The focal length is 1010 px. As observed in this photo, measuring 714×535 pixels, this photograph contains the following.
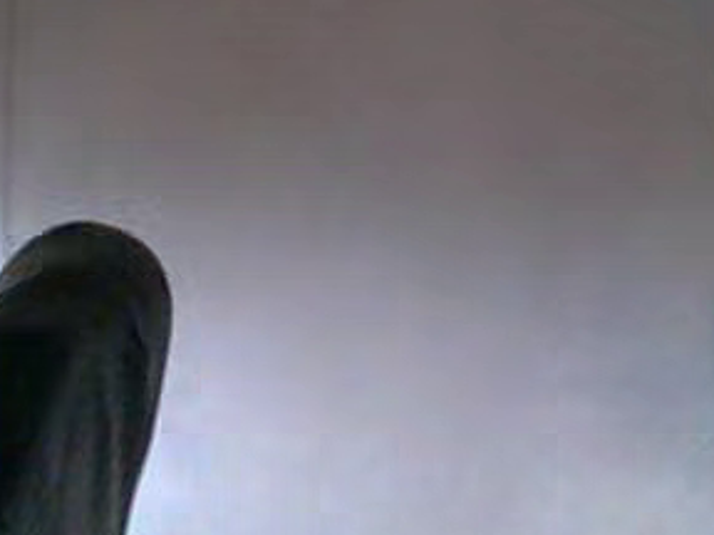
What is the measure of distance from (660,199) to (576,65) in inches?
3.40

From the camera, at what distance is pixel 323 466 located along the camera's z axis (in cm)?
61.5

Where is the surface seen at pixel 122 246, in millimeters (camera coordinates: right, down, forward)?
(-22, -2, 98)

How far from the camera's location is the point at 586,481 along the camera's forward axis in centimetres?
57.3

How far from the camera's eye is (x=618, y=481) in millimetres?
568

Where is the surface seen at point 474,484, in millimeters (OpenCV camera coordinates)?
(69, 126, 592)

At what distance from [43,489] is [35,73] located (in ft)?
2.01

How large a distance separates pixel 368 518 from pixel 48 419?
1.844ft

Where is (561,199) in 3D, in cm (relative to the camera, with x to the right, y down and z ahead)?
(11.4, -3.8, 55.7)

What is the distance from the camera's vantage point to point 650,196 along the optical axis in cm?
54.4

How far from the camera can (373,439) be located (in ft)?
1.98

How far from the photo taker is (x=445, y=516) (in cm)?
59.9

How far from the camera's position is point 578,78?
546 mm

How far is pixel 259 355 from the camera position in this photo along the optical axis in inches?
24.20

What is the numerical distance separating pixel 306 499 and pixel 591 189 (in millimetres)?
252

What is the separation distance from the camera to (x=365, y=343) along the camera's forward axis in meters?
0.60

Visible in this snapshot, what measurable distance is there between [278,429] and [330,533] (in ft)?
0.23
